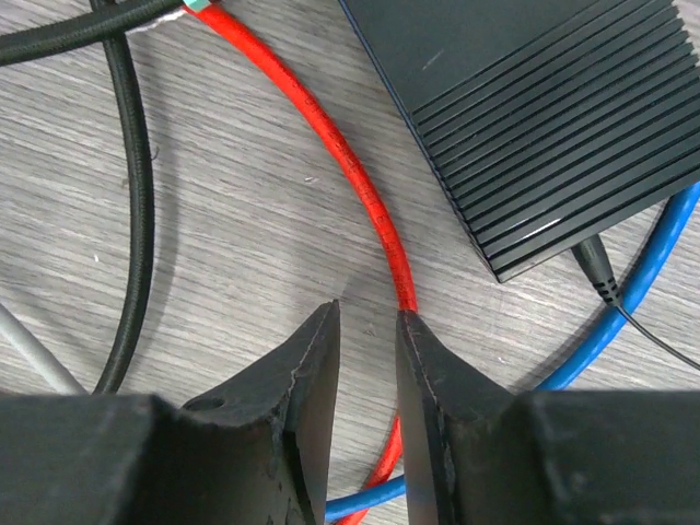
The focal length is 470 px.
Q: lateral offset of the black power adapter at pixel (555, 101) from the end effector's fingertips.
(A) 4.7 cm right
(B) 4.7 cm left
A

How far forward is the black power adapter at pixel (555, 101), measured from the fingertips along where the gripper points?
2.0 cm

